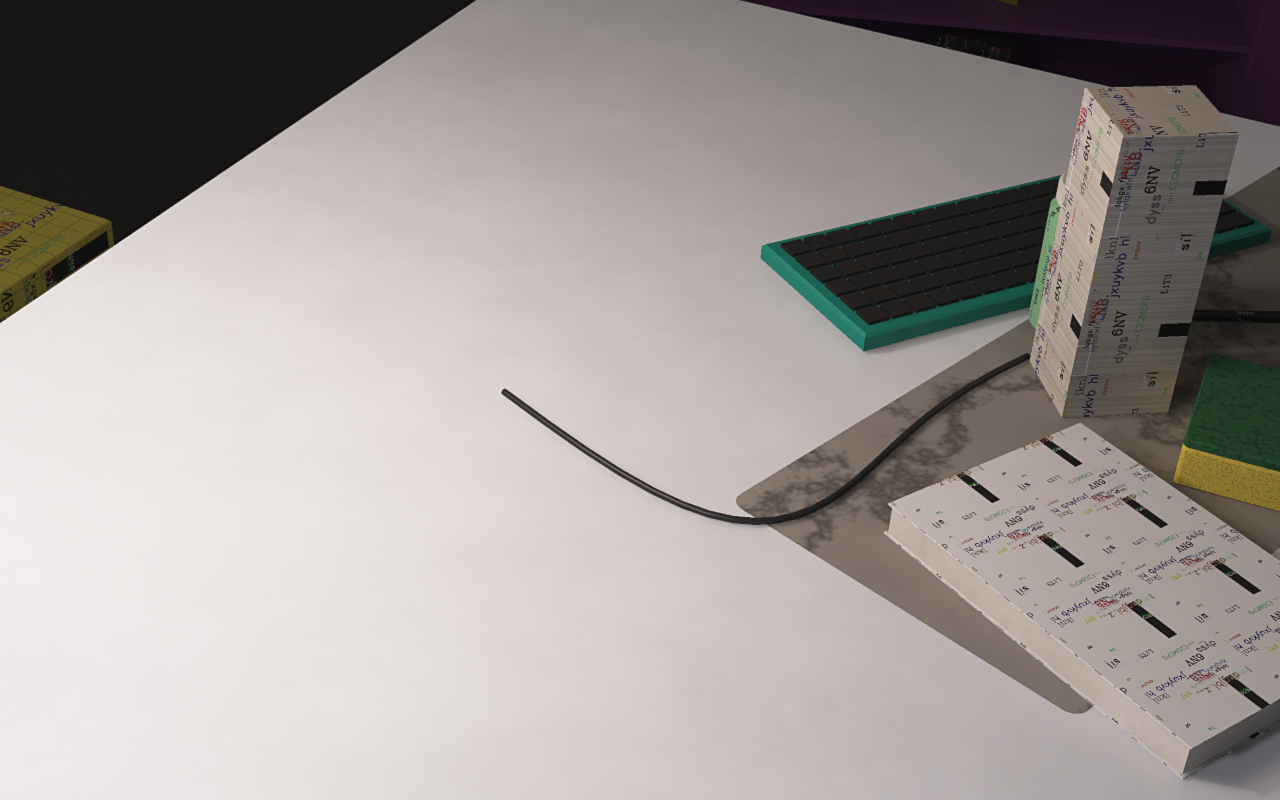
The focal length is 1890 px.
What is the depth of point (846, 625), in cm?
102.0
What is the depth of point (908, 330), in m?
1.251
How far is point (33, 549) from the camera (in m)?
1.038
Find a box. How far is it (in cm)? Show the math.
Location: (1130, 248)
Edges: (1099, 415), (1166, 86)
Apparent size = √((1166 − 1099)² + (415 − 86)²) = 336 px
Real size ≈ 20.8 cm
Depth = focal length × real size ÷ apparent size = 1890 × 20.8 ÷ 336 = 117.0 cm
